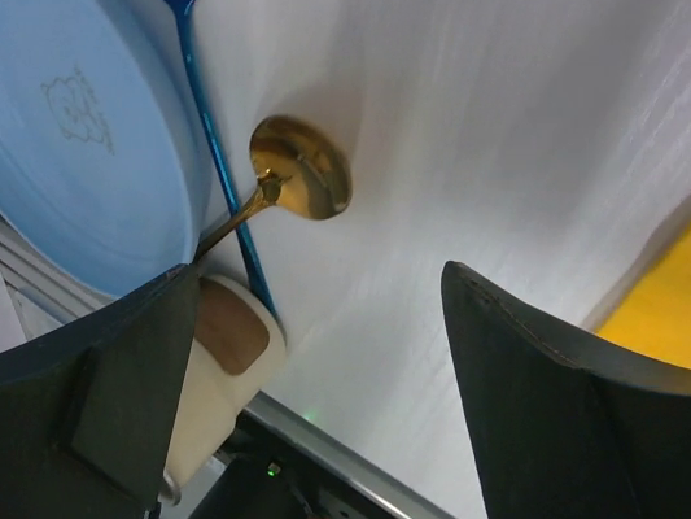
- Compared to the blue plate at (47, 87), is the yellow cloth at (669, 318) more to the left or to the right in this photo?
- Right
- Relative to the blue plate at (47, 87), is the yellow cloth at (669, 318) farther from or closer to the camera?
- Closer
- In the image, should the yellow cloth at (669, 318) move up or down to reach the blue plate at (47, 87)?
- Up
